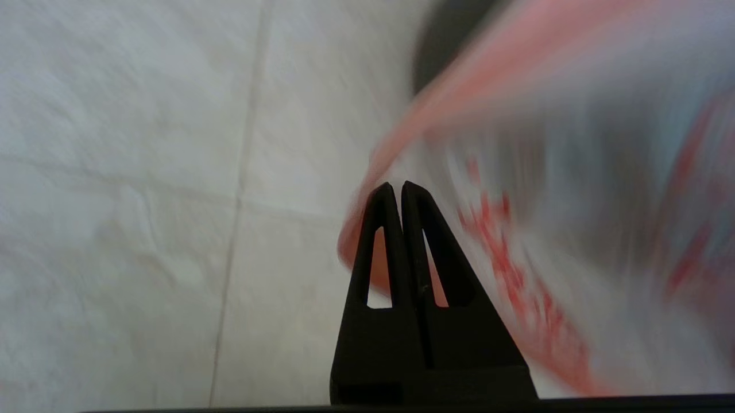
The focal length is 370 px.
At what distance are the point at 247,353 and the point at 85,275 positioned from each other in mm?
192

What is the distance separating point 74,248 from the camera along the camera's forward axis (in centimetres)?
37.9

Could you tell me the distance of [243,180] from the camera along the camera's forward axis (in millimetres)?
361

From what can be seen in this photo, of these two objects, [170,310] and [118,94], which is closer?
[118,94]

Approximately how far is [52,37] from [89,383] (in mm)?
381

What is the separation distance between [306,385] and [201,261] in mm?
207

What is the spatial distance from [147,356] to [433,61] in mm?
450

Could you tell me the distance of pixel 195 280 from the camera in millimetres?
399

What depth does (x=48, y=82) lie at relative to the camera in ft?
1.054

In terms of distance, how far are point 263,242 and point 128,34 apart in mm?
218

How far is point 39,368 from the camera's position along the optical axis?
1.406 ft

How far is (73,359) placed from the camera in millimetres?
428

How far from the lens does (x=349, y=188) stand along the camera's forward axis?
1.214 ft

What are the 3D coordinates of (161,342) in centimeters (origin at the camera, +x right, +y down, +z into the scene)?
(-23.6, 15.1, 42.7)

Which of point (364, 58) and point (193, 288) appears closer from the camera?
point (364, 58)

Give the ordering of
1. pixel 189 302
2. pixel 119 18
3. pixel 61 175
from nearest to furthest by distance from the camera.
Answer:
pixel 119 18 → pixel 61 175 → pixel 189 302

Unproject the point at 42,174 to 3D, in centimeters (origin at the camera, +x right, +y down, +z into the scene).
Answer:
(-30.6, -3.6, 35.0)

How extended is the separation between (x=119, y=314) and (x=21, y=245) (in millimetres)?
114

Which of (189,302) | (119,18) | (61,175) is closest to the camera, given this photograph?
(119,18)

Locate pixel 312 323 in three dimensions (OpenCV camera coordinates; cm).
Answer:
(-6.3, 12.9, 42.9)

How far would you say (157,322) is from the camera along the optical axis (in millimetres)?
416

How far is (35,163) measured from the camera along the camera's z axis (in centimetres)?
34.6

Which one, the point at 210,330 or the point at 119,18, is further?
the point at 210,330
